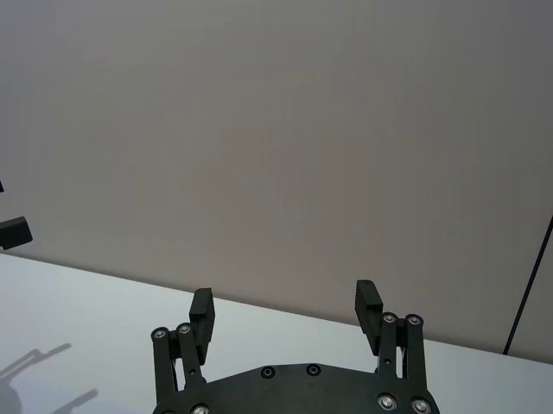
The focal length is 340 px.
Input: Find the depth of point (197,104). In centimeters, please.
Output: Roughly 40.6 cm
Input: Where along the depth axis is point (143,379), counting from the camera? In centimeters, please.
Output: Roughly 36.2 cm
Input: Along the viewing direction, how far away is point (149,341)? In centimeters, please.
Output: Roughly 41.0 cm
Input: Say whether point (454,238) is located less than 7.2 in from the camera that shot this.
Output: No
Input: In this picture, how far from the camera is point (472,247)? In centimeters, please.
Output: Roughly 38.7 cm
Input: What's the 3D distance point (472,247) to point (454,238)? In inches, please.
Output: Roughly 0.9 in
